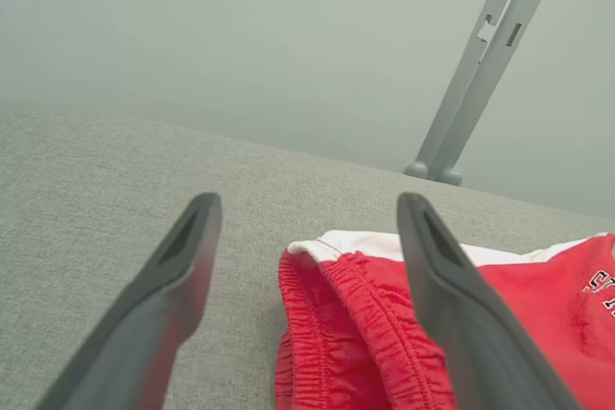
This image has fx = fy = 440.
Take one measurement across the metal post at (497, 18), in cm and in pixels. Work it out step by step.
Real size ~ 7.3 cm
Opposite edges: (482, 11), (525, 31)
Size in the image = sqrt((525 - 482)**2 + (31 - 11)**2) = 47 px
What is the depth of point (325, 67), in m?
0.688
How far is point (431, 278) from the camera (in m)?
0.080
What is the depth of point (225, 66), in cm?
69.1
